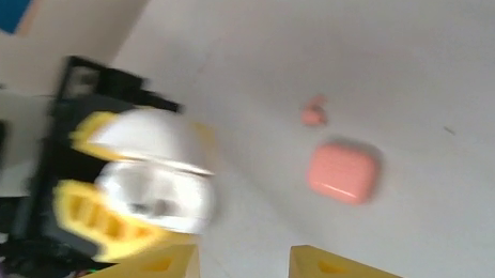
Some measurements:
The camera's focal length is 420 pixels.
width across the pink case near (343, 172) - 5.5 centimeters.
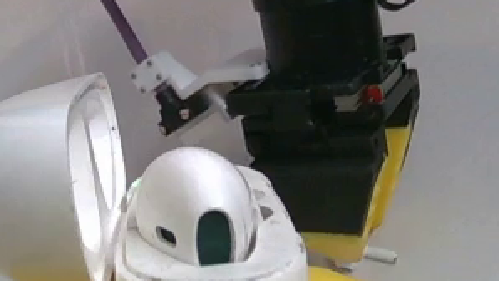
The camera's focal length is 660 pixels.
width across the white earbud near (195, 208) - 1.3 centimeters.
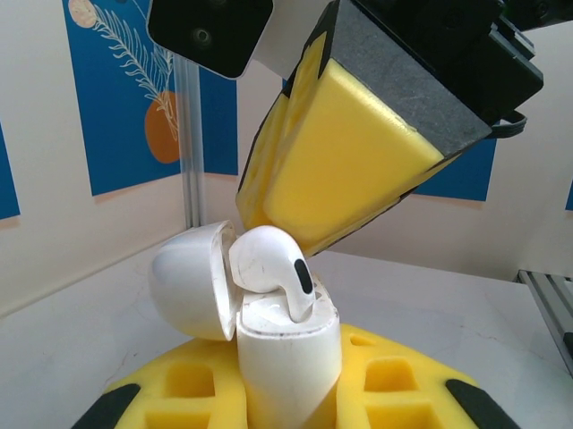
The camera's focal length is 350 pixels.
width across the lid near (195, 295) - 1.6 centimeters.
